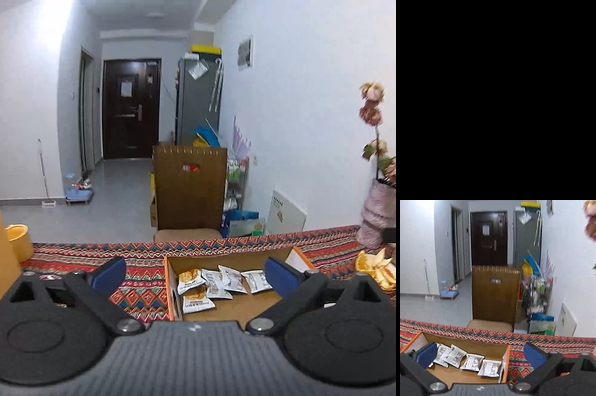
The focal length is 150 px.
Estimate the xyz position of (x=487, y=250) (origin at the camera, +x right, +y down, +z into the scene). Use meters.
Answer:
(-0.310, -1.537, 4.525)

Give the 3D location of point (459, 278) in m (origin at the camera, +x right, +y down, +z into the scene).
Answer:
(-1.060, -0.543, 3.927)

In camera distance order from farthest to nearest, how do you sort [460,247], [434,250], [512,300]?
[460,247] → [434,250] → [512,300]

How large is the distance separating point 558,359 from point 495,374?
0.369m

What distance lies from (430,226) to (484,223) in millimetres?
2314

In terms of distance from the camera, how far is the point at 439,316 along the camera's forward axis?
217.0 centimetres

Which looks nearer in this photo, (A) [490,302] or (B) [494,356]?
(B) [494,356]

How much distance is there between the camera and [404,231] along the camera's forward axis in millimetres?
2329

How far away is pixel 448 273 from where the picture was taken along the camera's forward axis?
319.1 cm

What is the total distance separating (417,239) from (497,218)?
8.775ft

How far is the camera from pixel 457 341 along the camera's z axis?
0.470 meters

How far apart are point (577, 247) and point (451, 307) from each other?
2.125 meters

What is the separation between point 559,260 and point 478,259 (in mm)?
3439

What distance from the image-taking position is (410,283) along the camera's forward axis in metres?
2.762

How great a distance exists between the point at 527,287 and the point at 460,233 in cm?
255.7

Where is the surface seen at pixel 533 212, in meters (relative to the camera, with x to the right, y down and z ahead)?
(0.735, -1.675, 2.454)

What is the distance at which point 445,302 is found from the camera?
104.86 inches

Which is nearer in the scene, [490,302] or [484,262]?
[490,302]

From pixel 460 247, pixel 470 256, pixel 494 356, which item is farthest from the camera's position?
pixel 470 256

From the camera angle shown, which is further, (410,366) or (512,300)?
(512,300)

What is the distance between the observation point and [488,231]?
429.3 centimetres

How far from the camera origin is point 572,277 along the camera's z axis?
1.187 meters

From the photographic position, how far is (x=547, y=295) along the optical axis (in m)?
1.962
